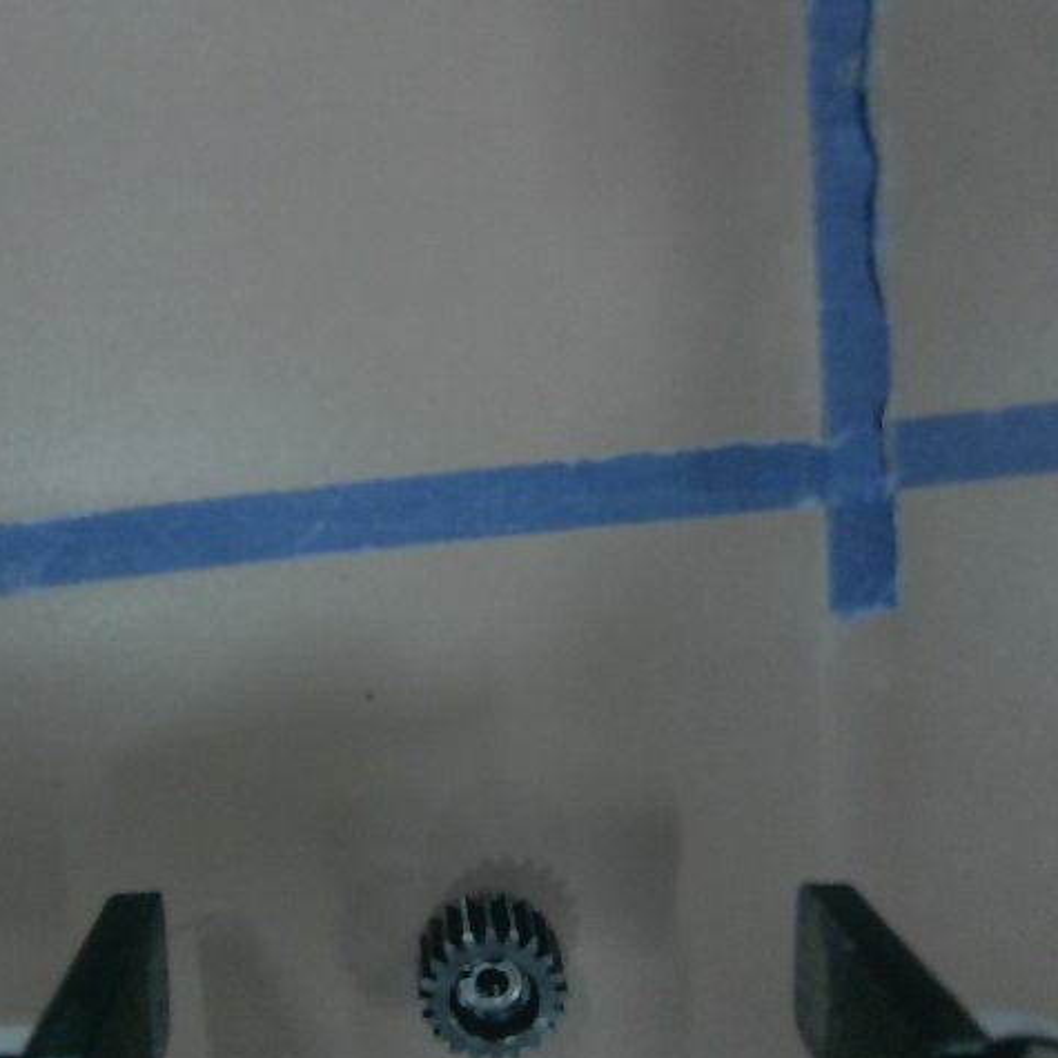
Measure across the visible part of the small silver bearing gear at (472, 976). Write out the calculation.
Actual span ≈ 2.0 cm
Opposite edges: (419, 976), (562, 976)
Span in the image = 562 − 419 = 143 px
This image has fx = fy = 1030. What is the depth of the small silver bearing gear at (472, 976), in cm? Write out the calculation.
Distance from the camera = focal length × actual span / span in the image = 1030 × 2.0 / 143 = 14.4 cm
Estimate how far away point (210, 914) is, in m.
0.150
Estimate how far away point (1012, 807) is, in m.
0.147
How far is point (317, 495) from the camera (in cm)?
13.8
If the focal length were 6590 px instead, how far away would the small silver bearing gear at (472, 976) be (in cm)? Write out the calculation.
Distance from the camera = focal length × actual span / span in the image = 6590 × 2.0 / 143 = 92.2 cm
